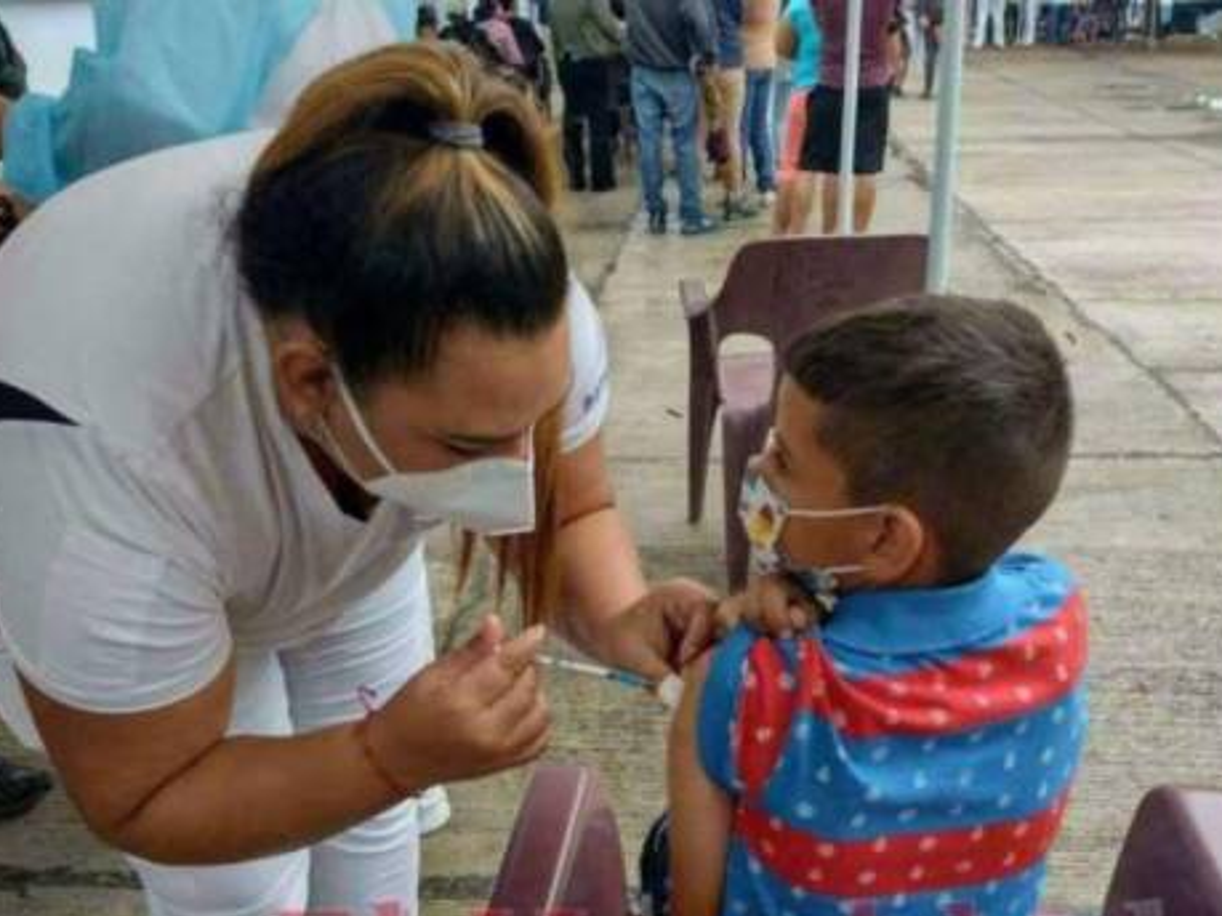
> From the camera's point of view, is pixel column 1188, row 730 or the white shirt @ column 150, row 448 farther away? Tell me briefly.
The farther one is pixel column 1188, row 730.
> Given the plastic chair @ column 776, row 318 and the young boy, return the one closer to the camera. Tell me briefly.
The young boy is closer.
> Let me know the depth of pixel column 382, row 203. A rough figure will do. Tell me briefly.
It's roughly 1.6 m from the lens.
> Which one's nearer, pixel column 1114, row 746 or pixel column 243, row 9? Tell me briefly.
I'd say pixel column 243, row 9.
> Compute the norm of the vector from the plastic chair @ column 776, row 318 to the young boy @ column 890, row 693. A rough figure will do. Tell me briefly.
2.5 m or so.
